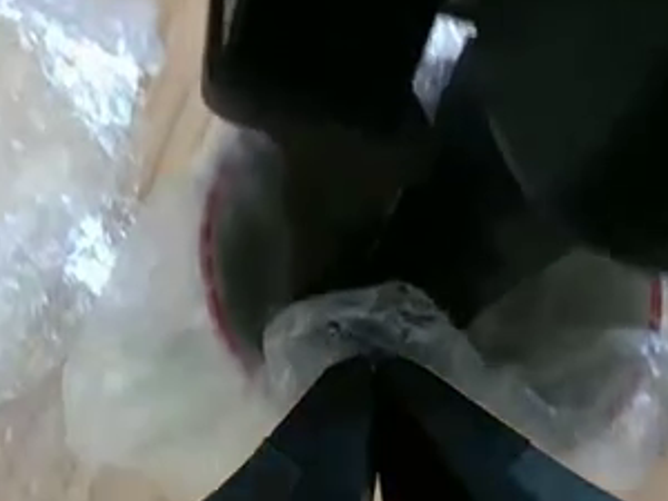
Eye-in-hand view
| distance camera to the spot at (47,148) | 210 millimetres |
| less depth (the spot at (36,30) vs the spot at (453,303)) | the spot at (453,303) |
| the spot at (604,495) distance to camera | 64 millimetres |
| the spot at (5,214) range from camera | 200 millimetres |
